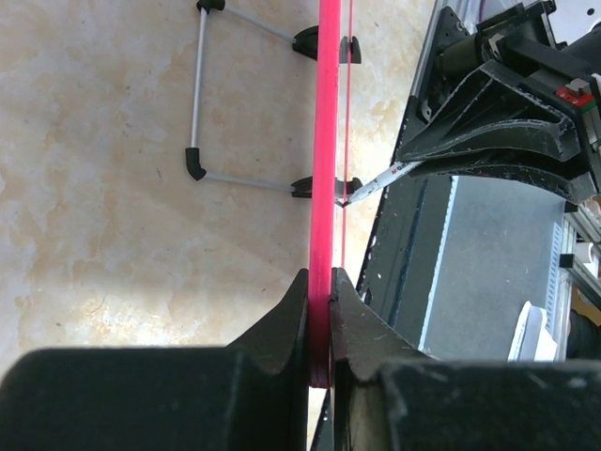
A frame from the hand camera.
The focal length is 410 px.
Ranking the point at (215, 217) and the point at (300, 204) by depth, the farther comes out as the point at (300, 204).
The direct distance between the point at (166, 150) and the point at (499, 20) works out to 40 centimeters.
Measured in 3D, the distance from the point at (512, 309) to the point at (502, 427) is 71 centimeters.
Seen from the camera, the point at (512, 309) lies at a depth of 64 centimeters.
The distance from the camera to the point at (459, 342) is 54 centimeters.
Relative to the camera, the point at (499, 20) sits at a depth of 46 centimeters.
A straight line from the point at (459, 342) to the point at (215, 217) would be 39 centimeters long.
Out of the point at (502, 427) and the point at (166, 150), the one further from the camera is the point at (166, 150).
